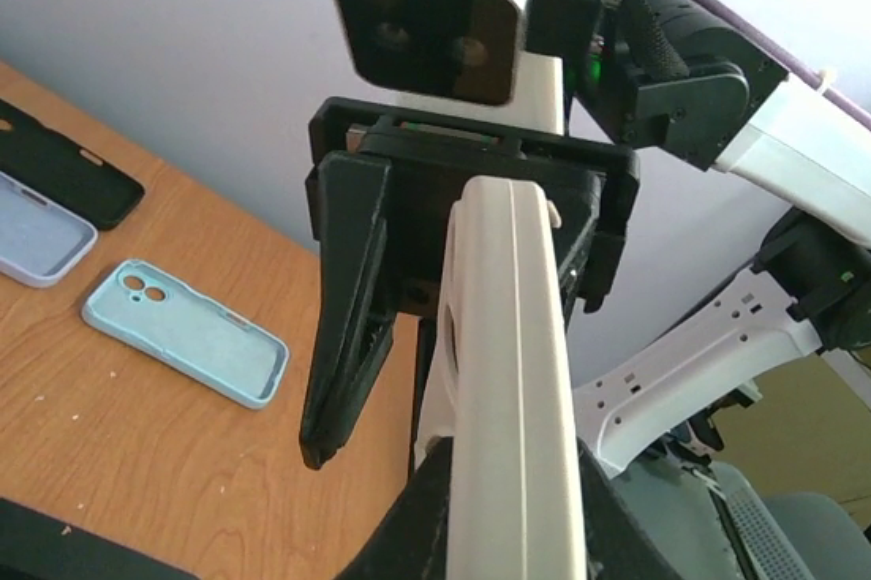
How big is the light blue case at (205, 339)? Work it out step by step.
Real span ~ 15.2 cm
Edge pixels: (100, 284), (279, 378)
Span in the image = sqrt((279 - 100)**2 + (378 - 284)**2) = 202 px
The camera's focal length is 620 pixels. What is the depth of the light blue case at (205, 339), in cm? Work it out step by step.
Depth = focal length * real span / span in the image = 620 * 15.2 / 202 = 46.7 cm
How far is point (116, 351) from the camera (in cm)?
43.3
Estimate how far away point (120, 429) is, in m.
0.397
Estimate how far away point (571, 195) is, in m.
0.174
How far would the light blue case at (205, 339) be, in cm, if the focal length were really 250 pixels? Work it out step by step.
Depth = focal length * real span / span in the image = 250 * 15.2 / 202 = 18.8 cm
